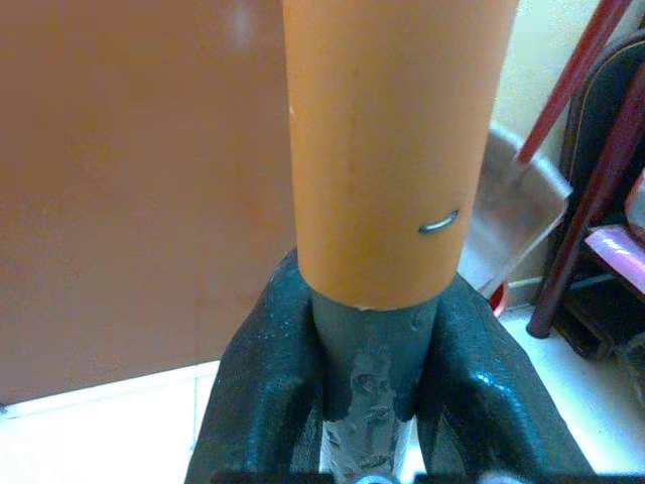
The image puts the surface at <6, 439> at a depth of 83.4 cm.
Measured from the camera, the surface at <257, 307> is 7.2 cm away.
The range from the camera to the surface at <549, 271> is 90.2 cm.
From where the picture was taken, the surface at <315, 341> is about 6.7 cm away.
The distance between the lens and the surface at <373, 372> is 6.6 cm.
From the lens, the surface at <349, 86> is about 5.0 cm away.
